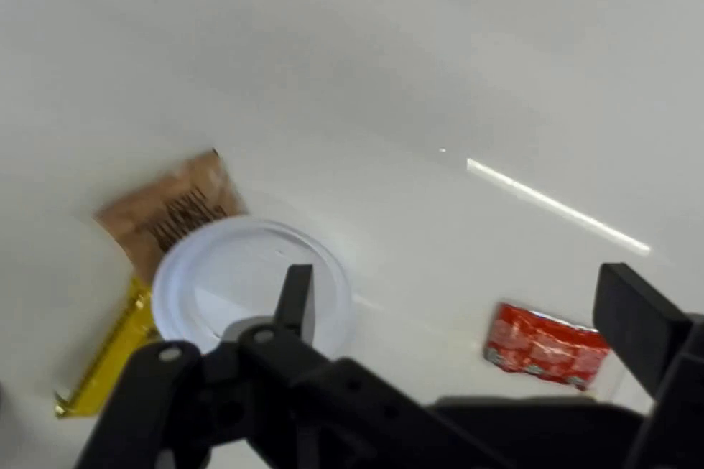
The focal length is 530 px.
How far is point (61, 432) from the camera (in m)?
0.29
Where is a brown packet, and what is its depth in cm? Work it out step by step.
Location: (191, 198)
Endpoints: (123, 248), (227, 172)
Size in pixels = √((227 − 123)² + (248 − 172)²) = 129 px
Physical size ≈ 6.0 cm
Depth = focal length × physical size / size in pixels = 530 × 6.0 / 129 = 24.7 cm
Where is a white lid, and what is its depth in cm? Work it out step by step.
Location: (220, 277)
Endpoints: (153, 282), (349, 288)
Size in pixels = √((349 − 153)² + (288 − 282)²) = 196 px
Physical size ≈ 9.2 cm
Depth = focal length × physical size / size in pixels = 530 × 9.2 / 196 = 24.9 cm
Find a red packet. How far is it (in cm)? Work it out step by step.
Location: (539, 345)
Endpoints: (490, 332), (600, 364)
Size in pixels = √((600 − 490)² + (364 − 332)²) = 115 px
Physical size ≈ 5.9 cm
Depth = focal length × physical size / size in pixels = 530 × 5.9 / 115 = 27.2 cm
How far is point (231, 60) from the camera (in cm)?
23.4
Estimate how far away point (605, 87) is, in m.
0.24
